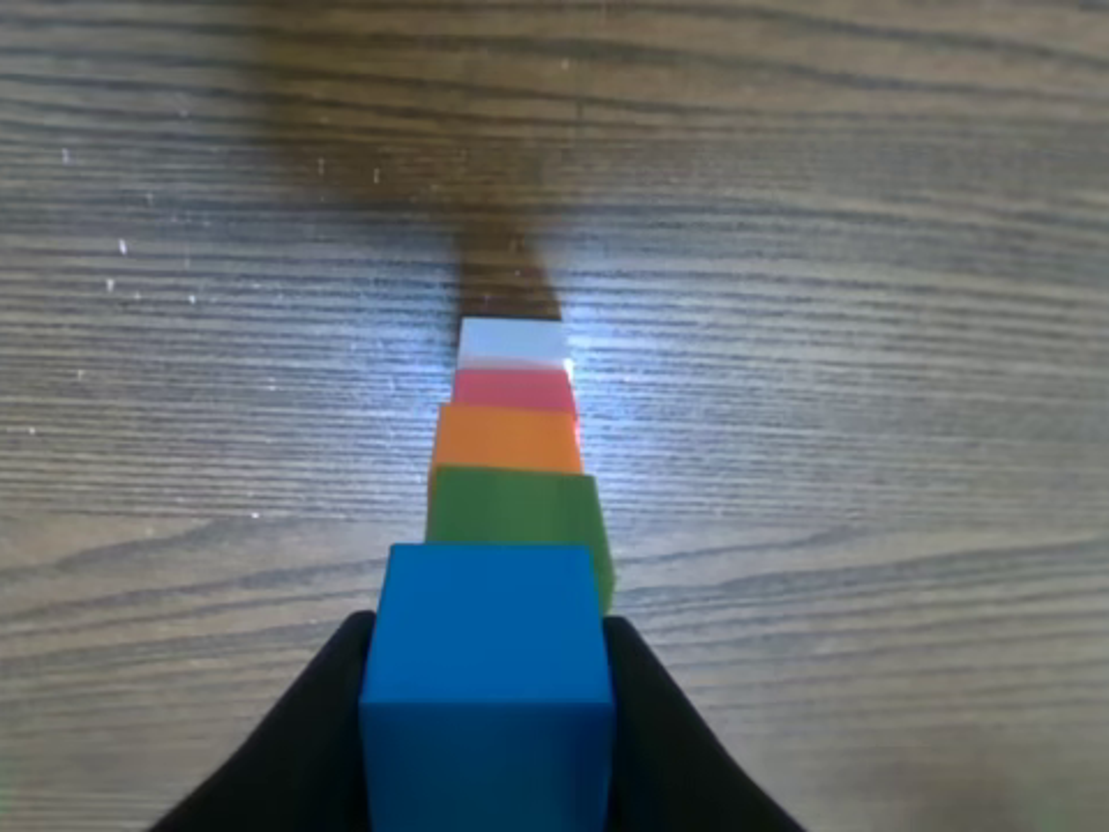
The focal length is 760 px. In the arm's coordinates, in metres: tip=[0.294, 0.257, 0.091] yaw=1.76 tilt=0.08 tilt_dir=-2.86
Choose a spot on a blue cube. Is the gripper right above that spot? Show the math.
Blue cube: pixel (488, 659)
Where the gripper would land: (486, 656)
Error right in the picture ≈ 0.000 m
Error up in the picture ≈ 0.013 m
Picture right, in the arm's axes = (cos(yaw), sin(yaw)) = (cos(1.76), sin(1.76)) = (-0.188, 0.982)
Picture up, in the arm's axes = (-sin(yaw), cos(yaw)) = (-0.982, -0.188)
Move = error right × picture right + error up × picture up = 0.000 × (-0.188, 0.982) + 0.013 × (-0.982, -0.188) = (-0.013, -0.002) m
New position = tip + move = (0.294, 0.257) + (-0.013, -0.002) = (0.281, 0.255) m
Distance to move = √((-0.013)² + (-0.002)²) = 0.013 m
Lined up (within 0.02 m)? 0.013 < 0.02, so yes
